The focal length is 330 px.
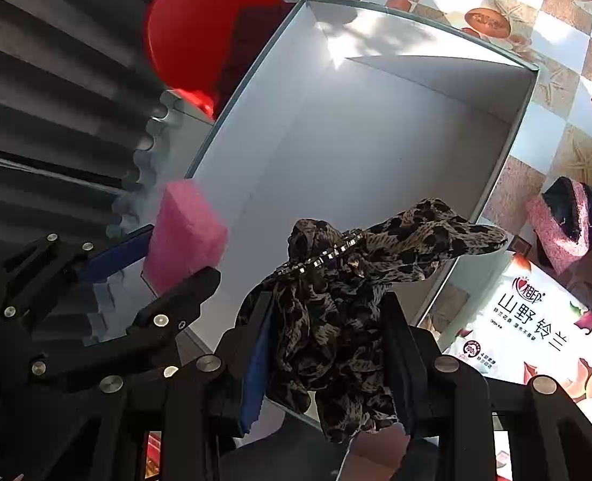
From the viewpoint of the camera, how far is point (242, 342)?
0.09m

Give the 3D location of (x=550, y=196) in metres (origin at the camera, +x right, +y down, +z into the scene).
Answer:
(0.199, -0.031, 0.203)

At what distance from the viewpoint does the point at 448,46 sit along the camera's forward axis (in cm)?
19.8

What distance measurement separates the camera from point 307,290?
11.3 cm

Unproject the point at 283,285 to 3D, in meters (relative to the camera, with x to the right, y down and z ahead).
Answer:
(-0.005, 0.016, 0.116)

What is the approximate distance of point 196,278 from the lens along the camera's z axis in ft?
0.53

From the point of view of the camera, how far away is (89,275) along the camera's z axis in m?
0.16

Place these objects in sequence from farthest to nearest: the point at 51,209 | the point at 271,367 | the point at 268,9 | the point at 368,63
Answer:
the point at 51,209
the point at 268,9
the point at 368,63
the point at 271,367

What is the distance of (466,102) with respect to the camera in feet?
0.84

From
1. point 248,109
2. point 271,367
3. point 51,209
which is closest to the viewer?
point 271,367

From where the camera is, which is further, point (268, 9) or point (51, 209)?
point (51, 209)

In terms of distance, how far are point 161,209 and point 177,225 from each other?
1.7 centimetres

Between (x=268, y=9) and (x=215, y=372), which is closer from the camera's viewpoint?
(x=215, y=372)

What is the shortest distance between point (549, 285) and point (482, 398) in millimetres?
171

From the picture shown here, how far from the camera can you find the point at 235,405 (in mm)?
71

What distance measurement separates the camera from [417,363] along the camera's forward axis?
0.08 m

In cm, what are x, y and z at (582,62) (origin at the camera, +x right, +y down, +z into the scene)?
(28.9, -17.8, 20.5)

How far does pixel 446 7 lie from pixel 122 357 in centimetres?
41.0

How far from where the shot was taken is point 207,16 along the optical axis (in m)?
0.57

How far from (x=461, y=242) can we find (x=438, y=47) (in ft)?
0.61

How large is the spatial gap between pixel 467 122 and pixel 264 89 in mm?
185

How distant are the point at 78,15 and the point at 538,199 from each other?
1096mm

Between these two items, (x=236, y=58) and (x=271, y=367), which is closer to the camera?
(x=271, y=367)
